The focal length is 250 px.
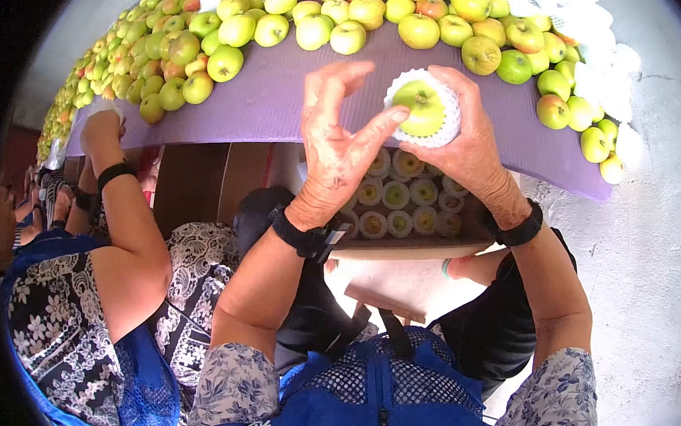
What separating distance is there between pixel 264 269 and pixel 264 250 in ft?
0.07

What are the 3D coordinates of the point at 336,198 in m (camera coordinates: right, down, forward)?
(-0.004, -0.014, 0.231)

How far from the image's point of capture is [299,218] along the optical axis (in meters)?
0.24

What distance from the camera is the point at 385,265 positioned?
0.75 m

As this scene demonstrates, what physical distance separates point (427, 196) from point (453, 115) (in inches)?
19.97

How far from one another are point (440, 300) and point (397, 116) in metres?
0.67

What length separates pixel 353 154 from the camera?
20.3 cm

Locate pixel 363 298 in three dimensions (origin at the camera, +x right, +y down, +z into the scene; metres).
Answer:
(0.069, 0.263, 0.724)

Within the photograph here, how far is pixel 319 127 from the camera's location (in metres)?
0.19

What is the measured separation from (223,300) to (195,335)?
129 millimetres

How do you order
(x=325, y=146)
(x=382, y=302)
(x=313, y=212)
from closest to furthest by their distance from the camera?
(x=325, y=146) < (x=313, y=212) < (x=382, y=302)

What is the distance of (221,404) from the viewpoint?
0.485 ft

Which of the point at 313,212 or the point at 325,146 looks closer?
the point at 325,146

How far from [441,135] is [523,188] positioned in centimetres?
71.9

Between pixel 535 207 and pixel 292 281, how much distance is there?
302 mm

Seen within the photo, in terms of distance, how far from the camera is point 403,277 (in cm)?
73.6

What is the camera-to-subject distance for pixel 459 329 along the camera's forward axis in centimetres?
35.2

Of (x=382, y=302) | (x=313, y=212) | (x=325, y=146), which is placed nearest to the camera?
(x=325, y=146)

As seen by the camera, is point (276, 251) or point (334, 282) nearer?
point (276, 251)

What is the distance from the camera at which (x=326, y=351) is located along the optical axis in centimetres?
34.9

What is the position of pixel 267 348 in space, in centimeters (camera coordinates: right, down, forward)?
(-9.9, 17.0, 27.0)

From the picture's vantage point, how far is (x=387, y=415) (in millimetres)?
176

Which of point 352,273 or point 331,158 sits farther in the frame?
point 352,273
